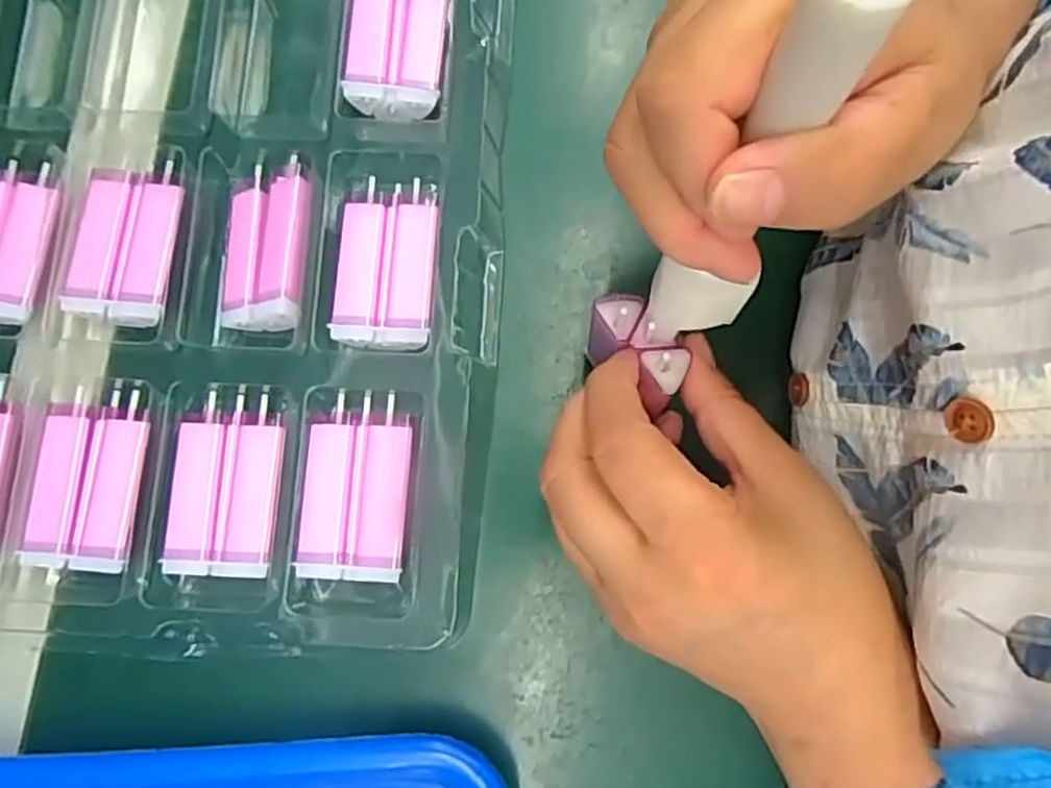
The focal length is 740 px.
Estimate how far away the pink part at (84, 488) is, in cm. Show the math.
Endpoints: (117, 379), (84, 572)
Actual size ~ 7.5 cm
Size in the image = sqrt((117 - 84)**2 + (572 - 379)**2) = 196 px
Depth = focal length * actual size / size in the image = 740 * 7.5 / 196 = 28.3 cm
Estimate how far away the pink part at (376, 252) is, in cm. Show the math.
Endpoints: (372, 176), (359, 347)
Actual size ~ 7.0 cm
Size in the image = sqrt((372 - 359)**2 + (347 - 176)**2) = 171 px
Depth = focal length * actual size / size in the image = 740 * 7.0 / 171 = 30.3 cm
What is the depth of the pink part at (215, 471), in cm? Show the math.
Endpoints: (240, 387), (216, 576)
Actual size ~ 7.3 cm
Size in the image = sqrt((240 - 216)**2 + (576 - 387)**2) = 191 px
Depth = focal length * actual size / size in the image = 740 * 7.3 / 191 = 28.3 cm
